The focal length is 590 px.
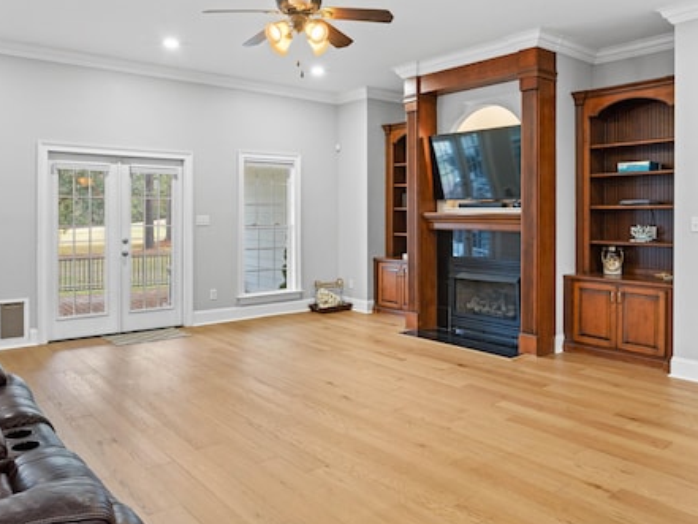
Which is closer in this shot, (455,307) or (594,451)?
(594,451)

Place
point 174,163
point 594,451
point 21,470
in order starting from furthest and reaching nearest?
1. point 174,163
2. point 594,451
3. point 21,470

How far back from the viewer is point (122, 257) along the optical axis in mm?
6525

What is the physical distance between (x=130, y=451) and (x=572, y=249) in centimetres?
456

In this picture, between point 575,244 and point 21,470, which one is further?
point 575,244

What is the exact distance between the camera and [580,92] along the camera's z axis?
5.84 m

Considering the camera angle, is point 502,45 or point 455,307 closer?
point 502,45

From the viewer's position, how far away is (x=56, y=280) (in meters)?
6.07

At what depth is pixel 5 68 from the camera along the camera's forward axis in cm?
563

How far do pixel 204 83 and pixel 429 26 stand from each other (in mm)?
3017

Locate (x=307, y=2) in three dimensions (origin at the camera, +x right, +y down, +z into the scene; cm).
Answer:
(-27, -171, 377)

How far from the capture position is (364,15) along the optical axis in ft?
12.5

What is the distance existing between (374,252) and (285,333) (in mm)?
2010

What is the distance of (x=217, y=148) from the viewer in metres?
7.15

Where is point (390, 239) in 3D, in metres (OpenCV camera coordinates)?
(0.57, -0.32, 8.23)

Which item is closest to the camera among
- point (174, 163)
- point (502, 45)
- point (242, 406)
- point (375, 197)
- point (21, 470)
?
point (21, 470)

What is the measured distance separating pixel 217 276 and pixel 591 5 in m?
4.94

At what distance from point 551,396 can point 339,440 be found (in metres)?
1.80

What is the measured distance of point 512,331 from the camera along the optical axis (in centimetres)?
632

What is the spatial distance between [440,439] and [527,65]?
12.1 ft

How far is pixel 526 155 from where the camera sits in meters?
5.68

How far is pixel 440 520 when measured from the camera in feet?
8.86

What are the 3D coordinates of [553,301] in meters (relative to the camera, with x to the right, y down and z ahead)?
(2.00, 0.38, 5.85)
